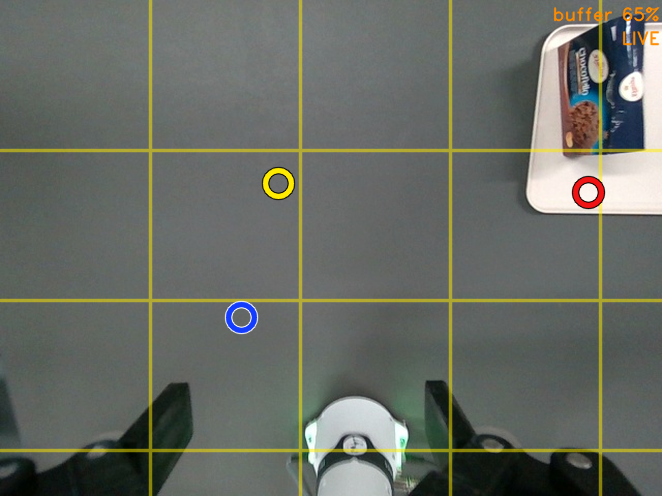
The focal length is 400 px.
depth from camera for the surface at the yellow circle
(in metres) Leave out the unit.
0.616

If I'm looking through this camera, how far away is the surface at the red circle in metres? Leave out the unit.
0.593

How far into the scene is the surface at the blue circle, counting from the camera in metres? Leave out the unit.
0.674

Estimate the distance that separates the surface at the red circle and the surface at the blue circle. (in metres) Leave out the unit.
0.576

